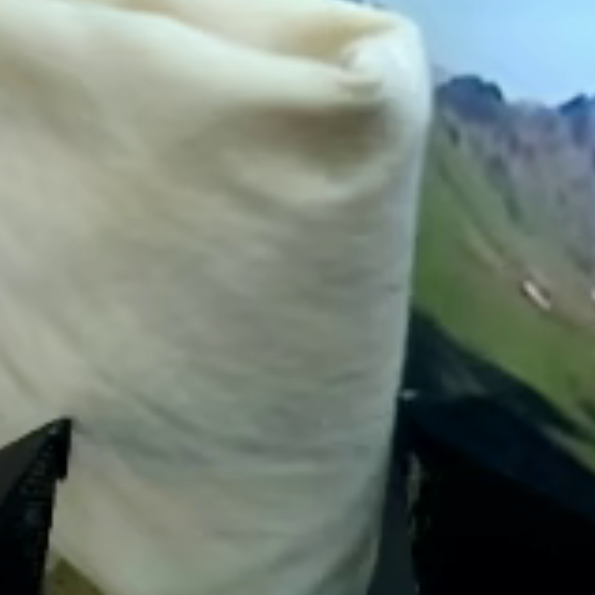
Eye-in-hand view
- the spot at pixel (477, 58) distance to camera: 16.0 centimetres
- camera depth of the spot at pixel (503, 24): 15.6 centimetres
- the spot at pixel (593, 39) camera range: 14.7 centimetres
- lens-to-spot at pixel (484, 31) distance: 15.9 centimetres
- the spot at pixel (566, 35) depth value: 15.0 centimetres
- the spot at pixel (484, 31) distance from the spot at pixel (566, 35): 1.5 centimetres
